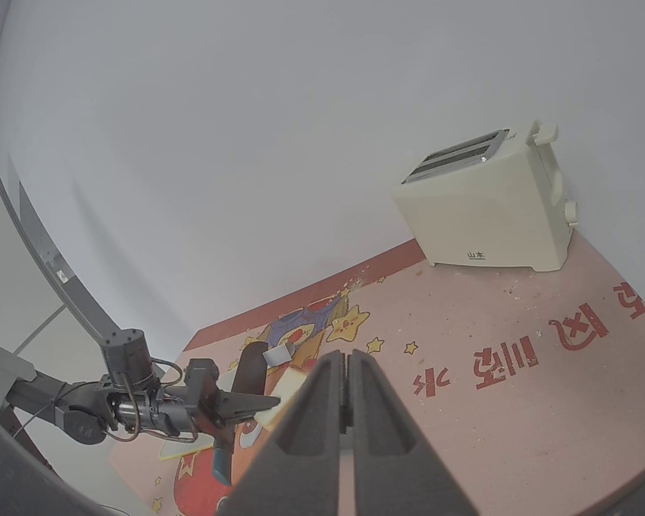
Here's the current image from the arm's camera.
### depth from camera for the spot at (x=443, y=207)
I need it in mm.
320 mm

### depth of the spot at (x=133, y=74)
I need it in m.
0.512 m

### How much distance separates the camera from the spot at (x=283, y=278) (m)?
0.725 m

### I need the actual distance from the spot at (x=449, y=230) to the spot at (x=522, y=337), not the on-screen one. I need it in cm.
17.4 cm

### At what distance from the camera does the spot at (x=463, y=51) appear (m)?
0.316 m

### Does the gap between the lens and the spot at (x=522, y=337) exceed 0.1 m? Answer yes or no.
yes

